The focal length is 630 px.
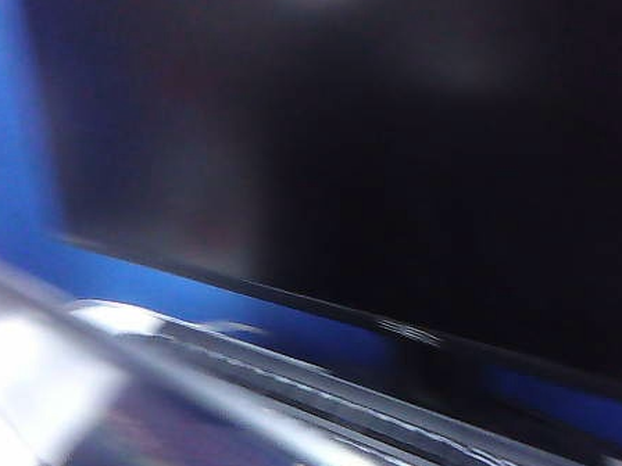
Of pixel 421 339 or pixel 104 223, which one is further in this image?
pixel 104 223

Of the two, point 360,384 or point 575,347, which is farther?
point 360,384

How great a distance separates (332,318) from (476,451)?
4.97 inches

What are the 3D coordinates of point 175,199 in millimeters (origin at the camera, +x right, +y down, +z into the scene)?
(-93, -24, 449)

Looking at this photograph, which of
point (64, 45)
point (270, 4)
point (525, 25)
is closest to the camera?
point (525, 25)

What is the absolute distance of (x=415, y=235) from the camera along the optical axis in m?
0.355

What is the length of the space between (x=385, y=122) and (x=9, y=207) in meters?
0.643

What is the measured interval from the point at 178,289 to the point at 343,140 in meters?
0.363

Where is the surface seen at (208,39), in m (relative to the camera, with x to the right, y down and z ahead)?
(-0.060, -0.115, 0.384)

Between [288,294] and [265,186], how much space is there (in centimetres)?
7.7

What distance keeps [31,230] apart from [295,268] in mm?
528

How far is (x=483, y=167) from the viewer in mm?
319

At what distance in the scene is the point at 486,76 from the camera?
302 mm

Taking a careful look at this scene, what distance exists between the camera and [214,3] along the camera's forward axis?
372mm

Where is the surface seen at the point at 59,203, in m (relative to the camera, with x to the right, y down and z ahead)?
(-0.197, -0.024, 0.520)

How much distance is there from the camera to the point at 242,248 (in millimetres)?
432

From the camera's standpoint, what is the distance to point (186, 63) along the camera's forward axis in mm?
398

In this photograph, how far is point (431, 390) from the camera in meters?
0.451

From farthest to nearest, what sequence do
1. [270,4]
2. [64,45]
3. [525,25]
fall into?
[64,45] > [270,4] > [525,25]

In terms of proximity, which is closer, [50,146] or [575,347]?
[575,347]

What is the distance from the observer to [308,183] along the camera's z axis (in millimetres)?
383

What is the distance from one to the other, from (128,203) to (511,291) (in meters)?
0.285

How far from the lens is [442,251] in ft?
1.146
